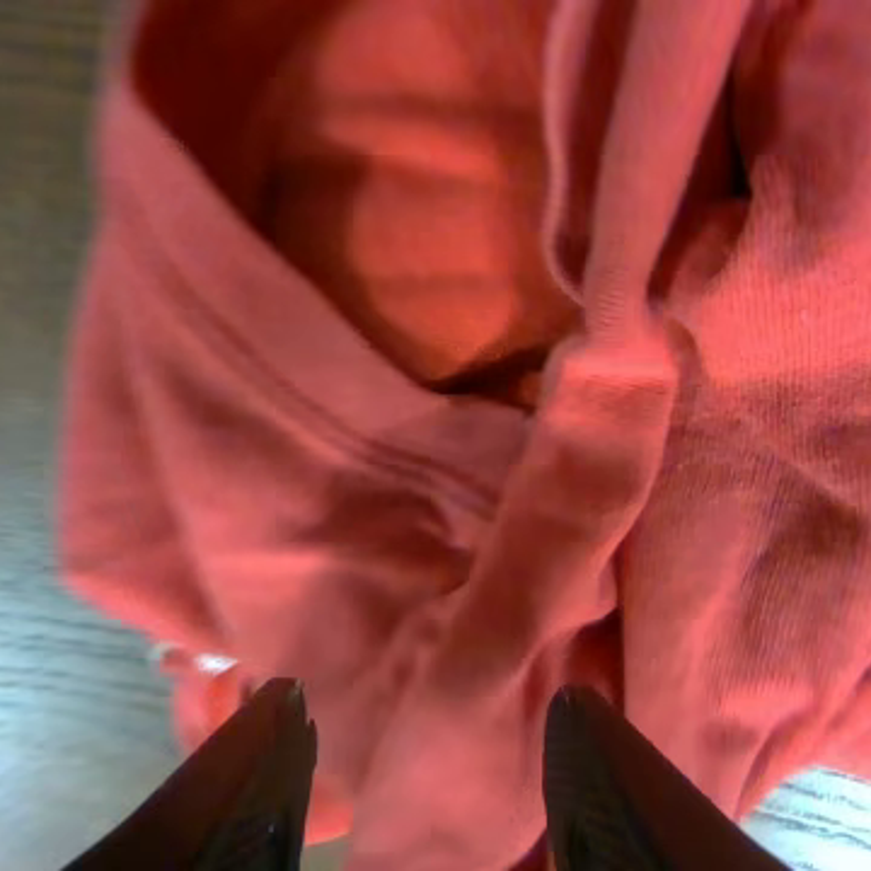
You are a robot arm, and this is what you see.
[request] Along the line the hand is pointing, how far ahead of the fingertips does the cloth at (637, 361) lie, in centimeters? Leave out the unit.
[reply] 2.2
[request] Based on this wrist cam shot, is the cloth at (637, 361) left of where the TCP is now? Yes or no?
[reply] no
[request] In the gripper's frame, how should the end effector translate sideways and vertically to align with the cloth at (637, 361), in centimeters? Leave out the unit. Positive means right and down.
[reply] [2.7, -3.8]
